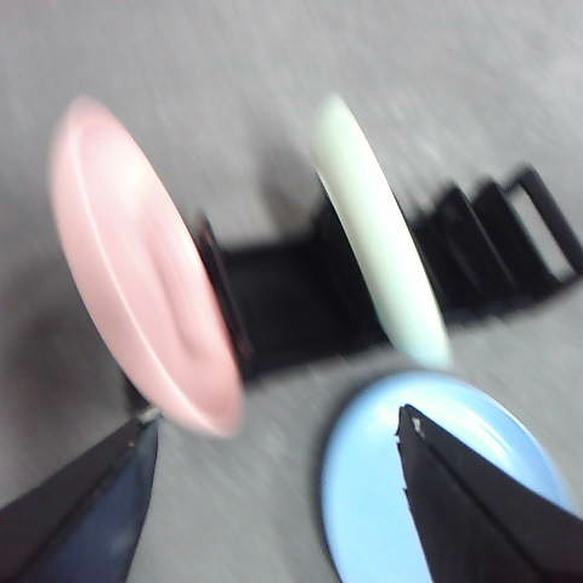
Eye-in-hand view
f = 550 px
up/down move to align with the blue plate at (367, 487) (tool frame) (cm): down 20.9
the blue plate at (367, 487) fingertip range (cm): 31.8
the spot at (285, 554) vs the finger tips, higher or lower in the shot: lower
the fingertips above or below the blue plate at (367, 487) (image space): above
